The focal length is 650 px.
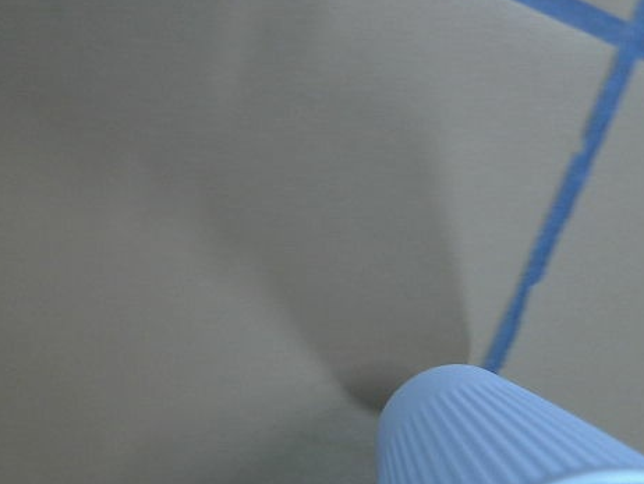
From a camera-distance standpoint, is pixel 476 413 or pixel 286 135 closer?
pixel 476 413

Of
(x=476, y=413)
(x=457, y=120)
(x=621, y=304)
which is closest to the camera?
(x=476, y=413)

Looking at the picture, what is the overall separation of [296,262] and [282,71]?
2.76 inches

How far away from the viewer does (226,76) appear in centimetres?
23.1

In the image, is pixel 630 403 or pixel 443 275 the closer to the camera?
pixel 443 275

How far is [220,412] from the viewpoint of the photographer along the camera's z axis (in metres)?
0.256

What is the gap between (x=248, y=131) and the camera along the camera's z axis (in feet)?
0.773

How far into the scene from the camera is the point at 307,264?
24.8 cm

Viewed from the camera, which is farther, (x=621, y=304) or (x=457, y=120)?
(x=621, y=304)

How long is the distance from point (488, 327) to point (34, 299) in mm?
174

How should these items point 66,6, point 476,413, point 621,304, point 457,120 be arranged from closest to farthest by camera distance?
point 476,413 < point 66,6 < point 457,120 < point 621,304

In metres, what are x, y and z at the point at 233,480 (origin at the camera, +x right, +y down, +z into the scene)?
(-0.036, 0.096, 0.262)

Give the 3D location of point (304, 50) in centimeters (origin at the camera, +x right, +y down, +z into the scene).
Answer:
(-0.6, -6.8, 23.2)

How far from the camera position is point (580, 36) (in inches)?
9.53

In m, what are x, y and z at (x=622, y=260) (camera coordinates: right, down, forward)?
(0.124, 0.007, 0.262)

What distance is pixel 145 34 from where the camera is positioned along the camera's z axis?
226 millimetres

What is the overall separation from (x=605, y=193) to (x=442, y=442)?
0.428 ft

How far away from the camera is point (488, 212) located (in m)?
0.252

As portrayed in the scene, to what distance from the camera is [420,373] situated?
26.1 cm

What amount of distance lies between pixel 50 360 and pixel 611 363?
0.226m

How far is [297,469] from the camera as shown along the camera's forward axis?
265 mm

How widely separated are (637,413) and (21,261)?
0.849 ft

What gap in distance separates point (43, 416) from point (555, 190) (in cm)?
21.5
